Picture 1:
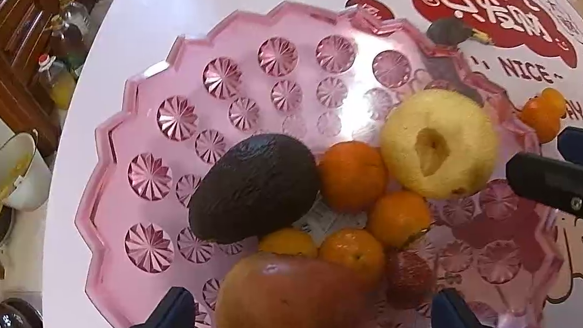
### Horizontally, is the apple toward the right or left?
right

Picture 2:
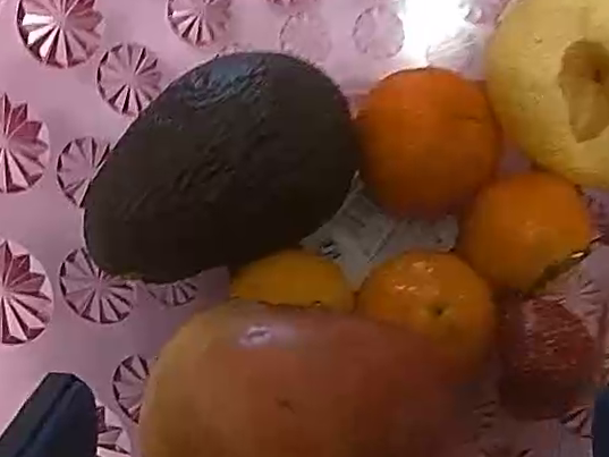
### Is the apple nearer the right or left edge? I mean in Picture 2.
right

